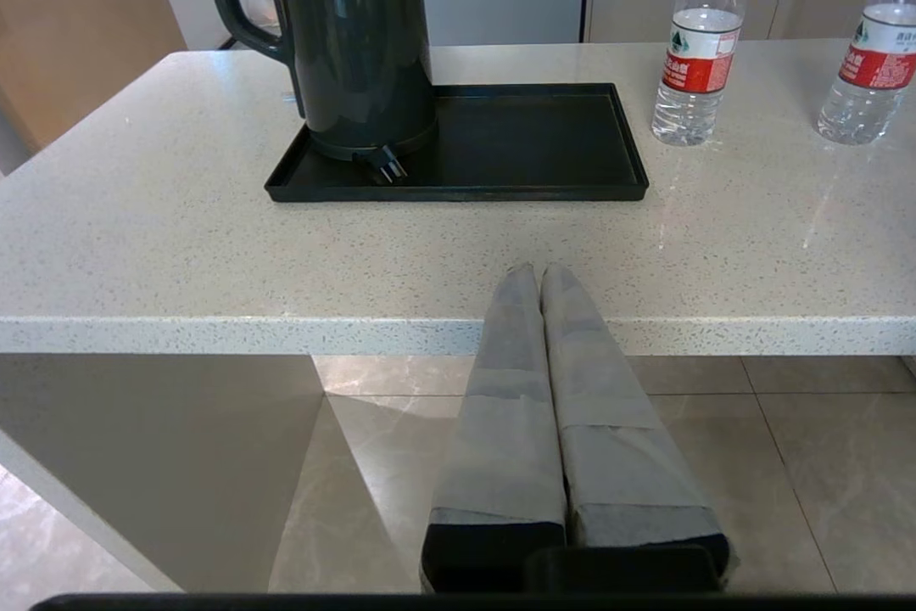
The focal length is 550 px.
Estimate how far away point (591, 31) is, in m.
1.89
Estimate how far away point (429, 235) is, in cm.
47.3
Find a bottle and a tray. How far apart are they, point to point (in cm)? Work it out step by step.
Bottle: at (898, 24), depth ≈ 48.6 cm
Tray: at (533, 142), depth ≈ 58.3 cm
Offset in the image plane ≈ 33.1 cm
Depth offset = 58.3 - 48.6 = 9.7 cm
Distance = sqrt(offset in the image plane^2 + depth offset^2) = sqrt(33.1^2 + 9.7^2) = 34.5 cm
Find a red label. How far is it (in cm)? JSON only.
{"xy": [872, 69], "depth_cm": 51.3}
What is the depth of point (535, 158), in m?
0.56
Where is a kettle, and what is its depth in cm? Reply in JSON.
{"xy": [352, 45], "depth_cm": 48.8}
